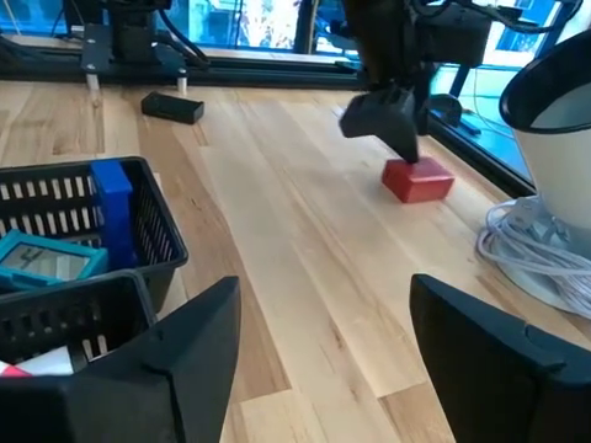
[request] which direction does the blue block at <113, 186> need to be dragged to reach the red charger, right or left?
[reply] Right
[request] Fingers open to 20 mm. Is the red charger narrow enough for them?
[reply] No
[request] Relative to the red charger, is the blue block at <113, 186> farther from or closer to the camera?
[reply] Closer
